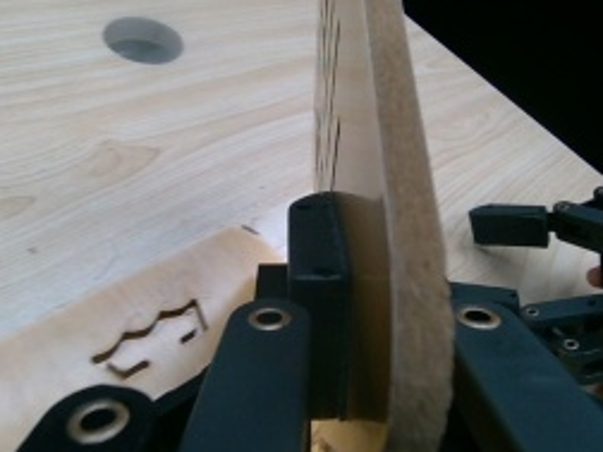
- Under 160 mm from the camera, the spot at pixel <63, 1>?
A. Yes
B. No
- B. No
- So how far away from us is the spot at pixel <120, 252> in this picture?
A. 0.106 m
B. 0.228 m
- B. 0.228 m
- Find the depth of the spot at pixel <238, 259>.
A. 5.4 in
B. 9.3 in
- B. 9.3 in
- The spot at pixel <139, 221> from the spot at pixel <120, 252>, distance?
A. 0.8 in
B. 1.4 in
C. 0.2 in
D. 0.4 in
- A. 0.8 in
